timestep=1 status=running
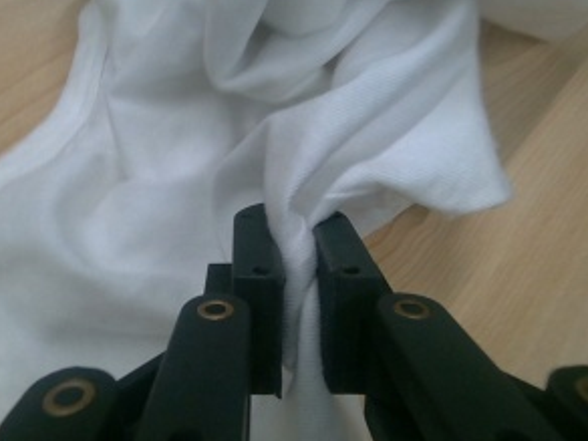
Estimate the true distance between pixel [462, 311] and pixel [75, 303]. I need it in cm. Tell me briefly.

About 11.0 centimeters, straight-line.

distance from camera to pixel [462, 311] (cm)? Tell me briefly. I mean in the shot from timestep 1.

It's roughly 13.8 centimeters from the lens.

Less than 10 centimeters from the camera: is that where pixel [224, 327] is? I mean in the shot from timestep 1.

Yep

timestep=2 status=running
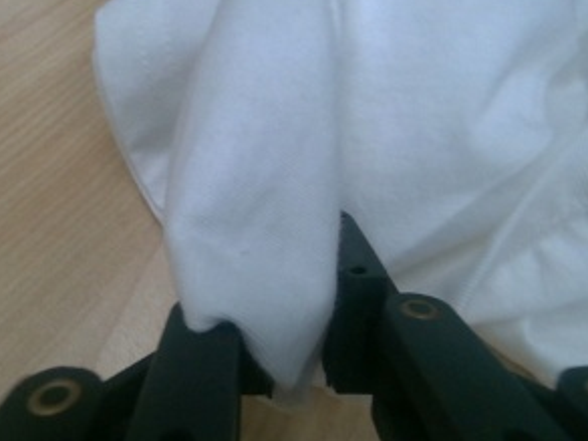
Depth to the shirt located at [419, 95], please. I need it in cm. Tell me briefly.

Roughly 10.4 centimeters.

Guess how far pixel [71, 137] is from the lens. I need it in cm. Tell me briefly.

About 12.4 centimeters.

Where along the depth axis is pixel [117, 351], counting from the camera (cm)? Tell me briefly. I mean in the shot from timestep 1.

I'd estimate 9.4 centimeters.

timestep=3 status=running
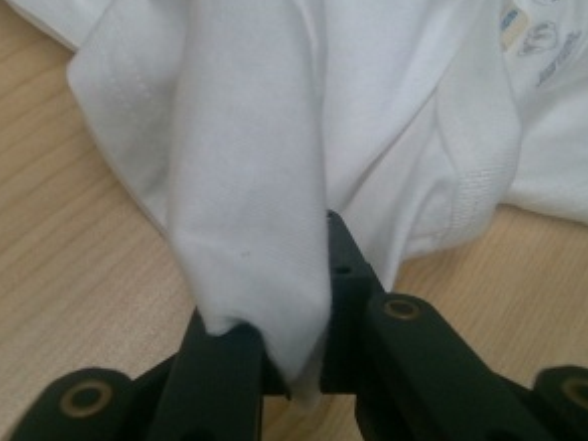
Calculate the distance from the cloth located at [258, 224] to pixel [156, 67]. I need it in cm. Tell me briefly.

Somewhere around 4.6 centimeters.

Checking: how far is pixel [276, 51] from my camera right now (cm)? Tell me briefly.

It's roughly 7.5 centimeters from the lens.

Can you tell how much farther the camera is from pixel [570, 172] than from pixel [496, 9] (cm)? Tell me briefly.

Something like 3.0 centimeters.

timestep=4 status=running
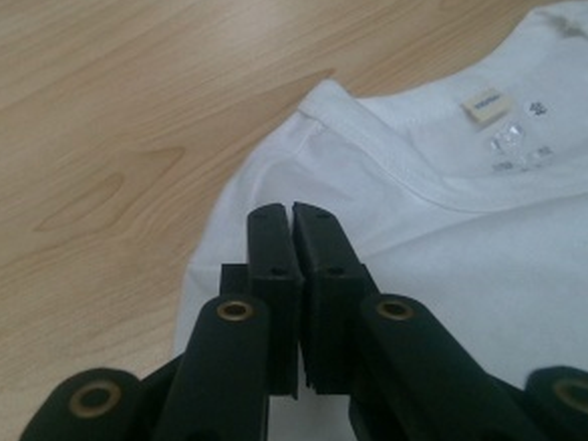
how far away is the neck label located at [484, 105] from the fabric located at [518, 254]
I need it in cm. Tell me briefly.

Looks like 7.0 centimeters.

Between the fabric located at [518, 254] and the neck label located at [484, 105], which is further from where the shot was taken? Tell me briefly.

That would be the neck label.

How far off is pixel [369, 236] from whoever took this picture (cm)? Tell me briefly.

I'd say 13.9 centimeters.

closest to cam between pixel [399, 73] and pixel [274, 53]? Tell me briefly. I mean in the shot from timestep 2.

That's pixel [274, 53].

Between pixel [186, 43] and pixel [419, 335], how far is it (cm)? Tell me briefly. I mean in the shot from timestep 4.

approx 16.9 centimeters

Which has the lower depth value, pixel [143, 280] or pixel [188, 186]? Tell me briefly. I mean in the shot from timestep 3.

Pixel [188, 186], it seems.

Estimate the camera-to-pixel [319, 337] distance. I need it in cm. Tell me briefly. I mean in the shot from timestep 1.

Roughly 8.9 centimeters from the viewpoint.

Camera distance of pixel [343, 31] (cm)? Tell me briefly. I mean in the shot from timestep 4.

Estimated at 19.6 centimeters.

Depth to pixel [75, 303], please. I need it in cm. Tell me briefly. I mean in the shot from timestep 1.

Its depth is about 9.8 centimeters.

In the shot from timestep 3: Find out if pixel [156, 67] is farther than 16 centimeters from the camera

Nope

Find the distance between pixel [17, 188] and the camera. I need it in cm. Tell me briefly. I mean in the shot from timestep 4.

That's 15.2 centimeters.

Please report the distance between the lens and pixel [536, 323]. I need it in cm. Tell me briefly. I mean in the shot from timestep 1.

14.0 centimeters or so.

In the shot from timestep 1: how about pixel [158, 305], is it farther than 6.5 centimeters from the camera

Yep

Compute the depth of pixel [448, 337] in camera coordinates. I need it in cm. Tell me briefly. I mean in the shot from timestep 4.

Pixel [448, 337] sits about 6.8 centimeters away.

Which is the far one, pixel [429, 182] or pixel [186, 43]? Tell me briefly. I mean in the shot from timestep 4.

I'd go with pixel [186, 43].

